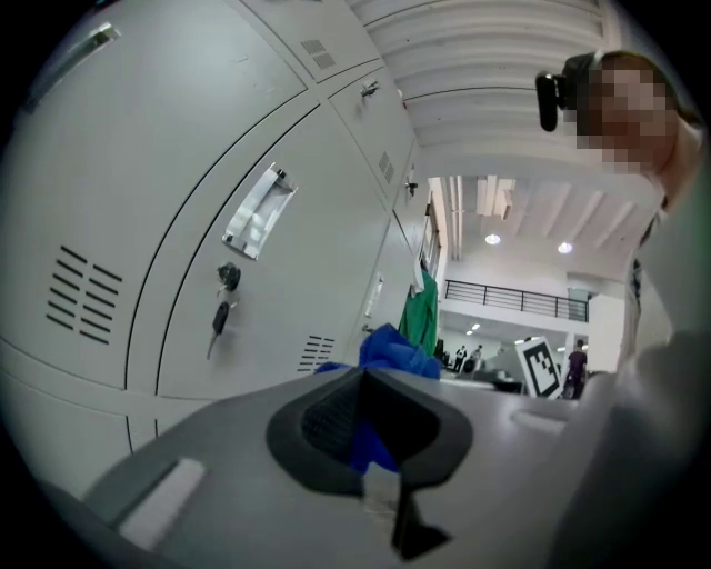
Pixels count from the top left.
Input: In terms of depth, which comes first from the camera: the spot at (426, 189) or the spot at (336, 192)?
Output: The spot at (336, 192).
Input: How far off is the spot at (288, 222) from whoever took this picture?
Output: About 191 mm.
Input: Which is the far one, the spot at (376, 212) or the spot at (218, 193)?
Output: The spot at (376, 212).
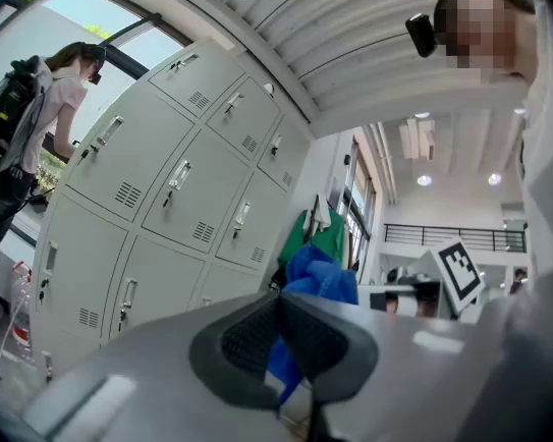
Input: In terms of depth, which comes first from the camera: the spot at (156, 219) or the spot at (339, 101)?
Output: The spot at (156, 219).
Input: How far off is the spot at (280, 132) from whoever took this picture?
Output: About 794 mm.
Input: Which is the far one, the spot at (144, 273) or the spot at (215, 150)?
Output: The spot at (215, 150).
